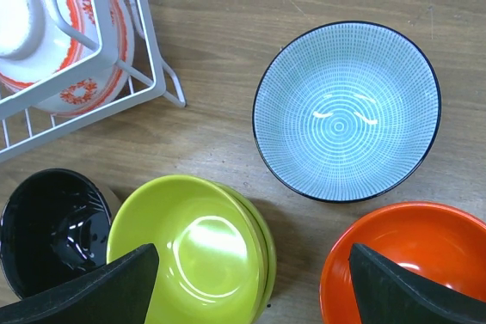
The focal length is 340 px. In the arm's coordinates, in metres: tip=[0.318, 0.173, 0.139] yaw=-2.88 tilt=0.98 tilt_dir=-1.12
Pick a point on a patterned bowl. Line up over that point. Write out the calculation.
Patterned bowl: pixel (347, 100)
Spot straight below the gripper: (300, 245)
Error right in the image ≈ 0.042 m
Error up in the image ≈ 0.105 m
Image right, in the arm's axes = (cos(yaw), sin(yaw)) = (cos(-2.88), sin(-2.88)) = (-0.966, -0.259)
Image up, in the arm's axes = (-sin(yaw), cos(yaw)) = (0.259, -0.966)
Move = error right × image right + error up × image up = 0.042 × (-0.966, -0.259) + 0.105 × (0.259, -0.966) = (-0.013, -0.112) m
Target = tip + move = (0.318, 0.173) + (-0.013, -0.112) = (0.305, 0.061) m
Length of the move = √((-0.013)² + (-0.112)²) = 0.113 m
Lined up before the move (within 0.02 m)? 0.113 ≥ 0.02, so no
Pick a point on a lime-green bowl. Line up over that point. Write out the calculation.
Lime-green bowl: pixel (212, 272)
Spot straight below the gripper: (300, 245)
Error right in the image ≈ -0.059 m
Error up in the image ≈ -0.018 m
Image right, in the arm's axes = (cos(yaw), sin(yaw)) = (cos(-2.88), sin(-2.88)) = (-0.966, -0.259)
Image up, in the arm's axes = (-sin(yaw), cos(yaw)) = (0.259, -0.966)
Move = error right × image right + error up × image up = -0.059 × (-0.966, -0.259) + (-0.018) × (0.259, -0.966) = (0.052, 0.033) m
Target = tip + move = (0.318, 0.173) + (0.052, 0.033) = (0.370, 0.206) m
Length of the move = √(0.052² + 0.033²) = 0.062 m
Lined up before the move (within 0.02 m)? 0.062 ≥ 0.02, so no
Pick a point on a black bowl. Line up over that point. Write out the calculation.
Black bowl: pixel (55, 221)
Spot straight below the gripper: (300, 245)
Error right in the image ≈ -0.214 m
Error up in the image ≈ 0.024 m
Image right, in the arm's axes = (cos(yaw), sin(yaw)) = (cos(-2.88), sin(-2.88)) = (-0.966, -0.259)
Image up, in the arm's axes = (-sin(yaw), cos(yaw)) = (0.259, -0.966)
Move = error right × image right + error up × image up = -0.214 × (-0.966, -0.259) + 0.024 × (0.259, -0.966) = (0.213, 0.032) m
Target = tip + move = (0.318, 0.173) + (0.213, 0.032) = (0.531, 0.205) m
Length of the move = √(0.213² + 0.032²) = 0.215 m
Lined up before the move (within 0.02 m)? 0.215 ≥ 0.02, so no
